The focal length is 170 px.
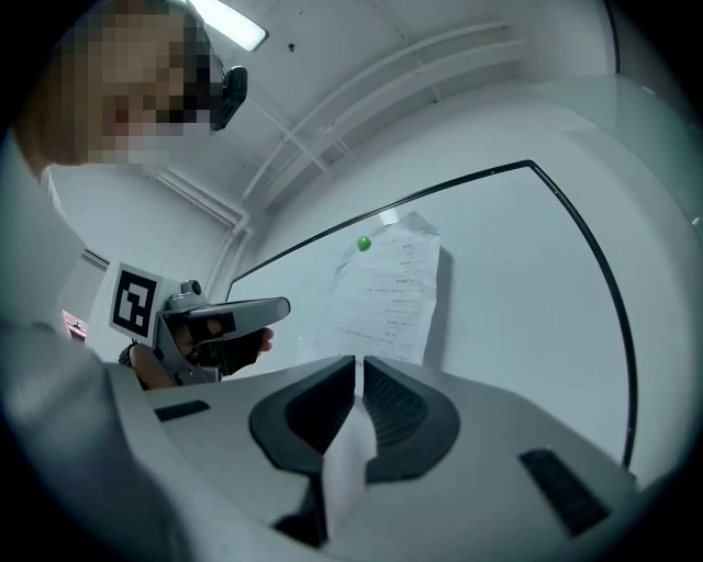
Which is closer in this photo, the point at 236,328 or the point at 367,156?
the point at 236,328

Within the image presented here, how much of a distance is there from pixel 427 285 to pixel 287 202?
2427 mm

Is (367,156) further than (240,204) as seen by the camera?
No

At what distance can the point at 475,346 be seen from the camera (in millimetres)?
173

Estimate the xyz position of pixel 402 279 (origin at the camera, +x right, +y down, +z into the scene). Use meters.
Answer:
(0.075, 0.001, 0.252)

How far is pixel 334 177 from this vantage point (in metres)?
1.495

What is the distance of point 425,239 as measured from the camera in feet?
0.825

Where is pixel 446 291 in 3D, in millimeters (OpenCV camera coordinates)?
(133, 19, 221)

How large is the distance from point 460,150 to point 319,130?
1234 millimetres

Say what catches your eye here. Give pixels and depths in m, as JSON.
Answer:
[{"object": "paper", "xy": [390, 295], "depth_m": 0.253}]

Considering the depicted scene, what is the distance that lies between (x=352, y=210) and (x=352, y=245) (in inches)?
30.76

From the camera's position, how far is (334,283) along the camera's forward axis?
1.105 ft

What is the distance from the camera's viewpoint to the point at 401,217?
31.7 centimetres

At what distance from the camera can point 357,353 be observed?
0.237 metres

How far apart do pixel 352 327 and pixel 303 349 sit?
12.5cm

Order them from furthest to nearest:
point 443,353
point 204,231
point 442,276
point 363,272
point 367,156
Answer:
point 204,231 > point 367,156 > point 363,272 > point 442,276 > point 443,353

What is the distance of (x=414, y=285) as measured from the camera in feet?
0.772

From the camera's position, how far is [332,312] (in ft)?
1.006
